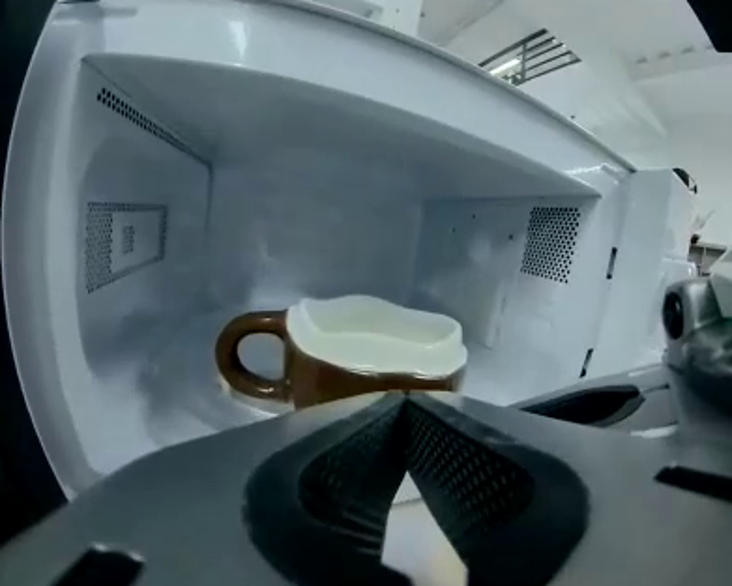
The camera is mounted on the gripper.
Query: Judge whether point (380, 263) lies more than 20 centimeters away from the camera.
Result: yes
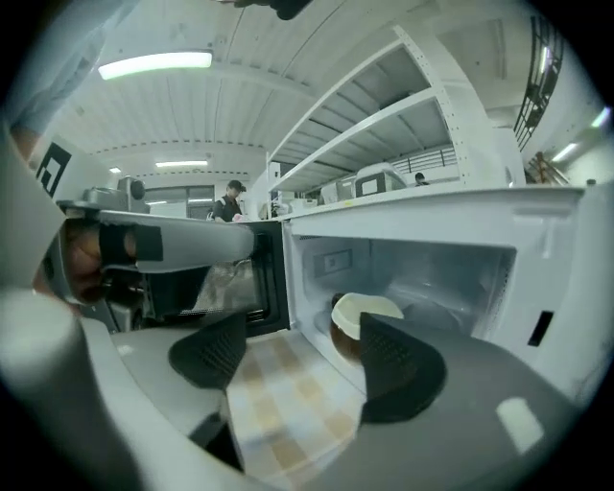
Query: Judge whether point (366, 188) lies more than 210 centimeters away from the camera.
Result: no
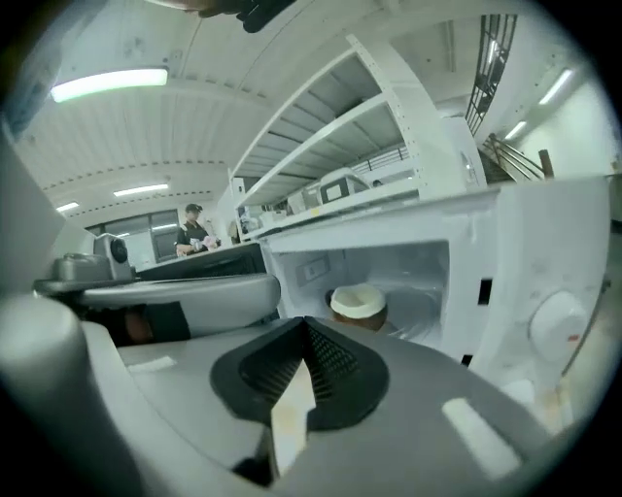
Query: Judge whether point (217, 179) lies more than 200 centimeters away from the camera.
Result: yes
